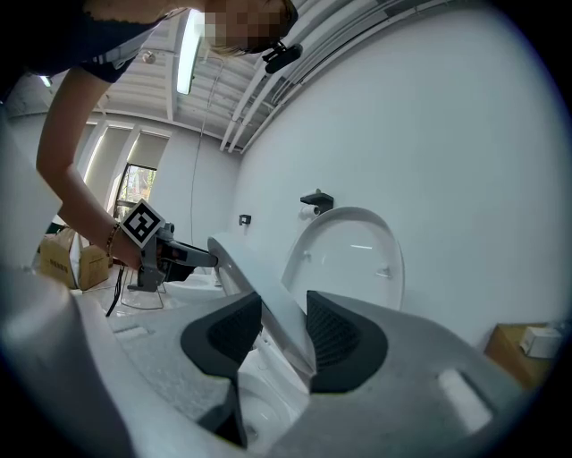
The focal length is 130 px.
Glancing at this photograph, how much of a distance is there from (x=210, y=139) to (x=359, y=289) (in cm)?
305.0

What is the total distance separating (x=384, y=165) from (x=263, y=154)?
1.440 m

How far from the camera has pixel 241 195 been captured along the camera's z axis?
1.956 meters

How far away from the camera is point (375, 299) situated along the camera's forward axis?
26.9cm

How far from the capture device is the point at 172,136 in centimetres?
185.2

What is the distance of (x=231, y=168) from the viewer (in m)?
2.510

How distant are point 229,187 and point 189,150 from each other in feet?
3.536

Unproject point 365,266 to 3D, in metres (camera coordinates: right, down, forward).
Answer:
(0.220, 0.109, 0.319)

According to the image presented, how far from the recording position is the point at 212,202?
2382 millimetres

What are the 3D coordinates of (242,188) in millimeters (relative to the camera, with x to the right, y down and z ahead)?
(-619, -565, 1968)

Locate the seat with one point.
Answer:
(255, 278)

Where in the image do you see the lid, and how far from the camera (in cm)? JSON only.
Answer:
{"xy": [353, 251], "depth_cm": 36.1}

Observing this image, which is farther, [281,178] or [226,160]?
[226,160]

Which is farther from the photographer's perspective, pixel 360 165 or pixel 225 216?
pixel 225 216

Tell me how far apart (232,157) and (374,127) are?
2622 mm

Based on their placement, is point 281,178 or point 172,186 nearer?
point 281,178

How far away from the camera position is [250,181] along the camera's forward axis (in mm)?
1747

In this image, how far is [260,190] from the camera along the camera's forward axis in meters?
1.424

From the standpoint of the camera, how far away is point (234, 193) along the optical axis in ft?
7.556
